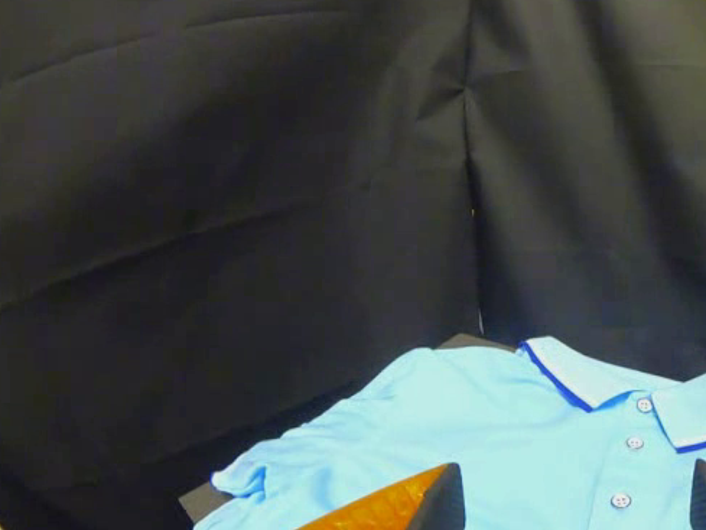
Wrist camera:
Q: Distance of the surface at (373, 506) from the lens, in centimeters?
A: 12.2 cm
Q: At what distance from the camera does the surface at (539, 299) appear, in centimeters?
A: 83.0 cm
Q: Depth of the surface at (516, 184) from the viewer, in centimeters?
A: 80.9 cm
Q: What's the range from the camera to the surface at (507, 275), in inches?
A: 33.5 in
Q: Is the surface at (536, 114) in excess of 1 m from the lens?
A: No
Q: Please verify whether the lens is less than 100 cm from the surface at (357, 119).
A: Yes
